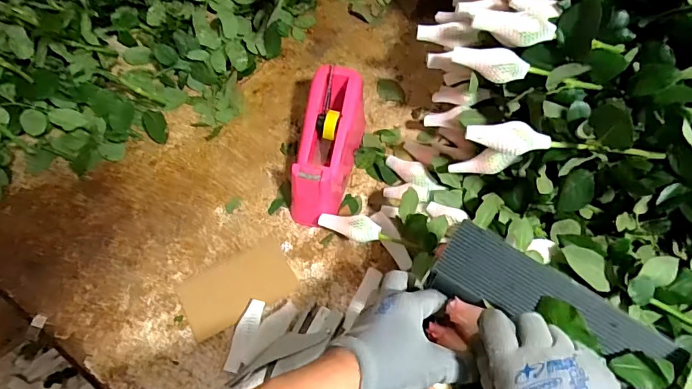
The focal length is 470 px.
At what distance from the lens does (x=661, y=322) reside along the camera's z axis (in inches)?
19.89

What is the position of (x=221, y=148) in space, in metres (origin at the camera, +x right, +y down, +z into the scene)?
(-0.186, -0.068, 0.700)

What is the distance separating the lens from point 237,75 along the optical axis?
0.748m

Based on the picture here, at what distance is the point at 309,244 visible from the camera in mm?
629

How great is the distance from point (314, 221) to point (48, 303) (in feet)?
1.112

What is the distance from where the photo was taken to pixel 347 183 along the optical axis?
0.673 meters

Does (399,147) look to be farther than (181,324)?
Yes

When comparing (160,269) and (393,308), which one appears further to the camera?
(160,269)

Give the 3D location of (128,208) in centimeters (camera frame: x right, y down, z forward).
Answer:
(-30.0, 2.0, 64.6)

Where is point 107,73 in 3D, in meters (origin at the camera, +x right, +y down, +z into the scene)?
(-0.363, -0.184, 0.713)

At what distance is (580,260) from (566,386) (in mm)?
257

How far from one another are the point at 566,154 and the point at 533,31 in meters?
0.130

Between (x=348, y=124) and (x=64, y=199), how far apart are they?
41.1 centimetres

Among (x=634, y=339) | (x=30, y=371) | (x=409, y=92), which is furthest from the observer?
(x=30, y=371)

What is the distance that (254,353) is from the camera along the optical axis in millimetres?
551

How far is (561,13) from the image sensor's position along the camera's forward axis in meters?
0.482

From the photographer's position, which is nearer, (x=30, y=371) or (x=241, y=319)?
(x=241, y=319)

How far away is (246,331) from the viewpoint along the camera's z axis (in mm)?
563

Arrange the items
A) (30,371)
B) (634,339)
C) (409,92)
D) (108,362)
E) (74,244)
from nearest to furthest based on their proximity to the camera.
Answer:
1. (634,339)
2. (108,362)
3. (74,244)
4. (409,92)
5. (30,371)

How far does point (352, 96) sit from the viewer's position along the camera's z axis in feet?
2.056

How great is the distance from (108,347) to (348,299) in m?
0.293

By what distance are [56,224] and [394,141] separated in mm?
484

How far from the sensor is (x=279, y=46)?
77.0cm
